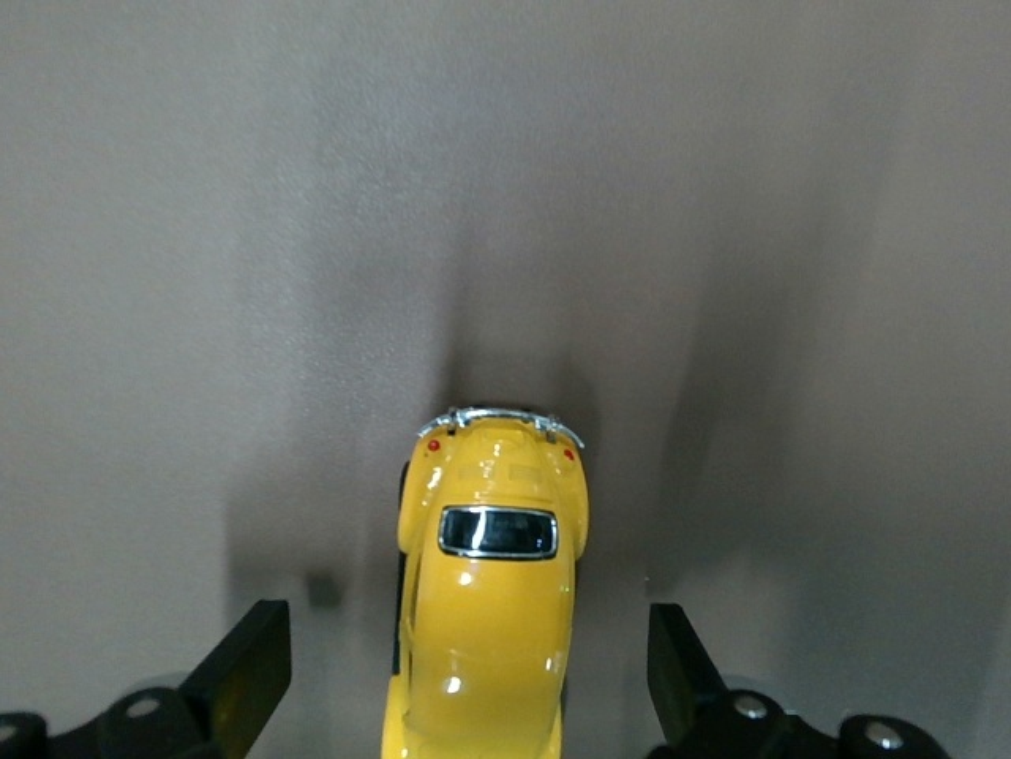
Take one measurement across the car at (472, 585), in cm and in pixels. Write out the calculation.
Real size ≈ 3.9 cm
Edges: (400, 580), (574, 592)
Size in the image = √((574 - 400)² + (592 - 580)²) = 174 px
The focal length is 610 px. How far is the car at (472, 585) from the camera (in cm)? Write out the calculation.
Depth = focal length · real size / size in the image = 610 · 3.9 / 174 = 13.7 cm
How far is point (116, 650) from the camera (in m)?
0.16
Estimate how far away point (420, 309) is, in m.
0.15
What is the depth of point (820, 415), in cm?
16.3
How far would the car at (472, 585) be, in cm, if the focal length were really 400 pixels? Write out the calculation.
Depth = focal length · real size / size in the image = 400 · 3.9 / 174 = 9.0 cm
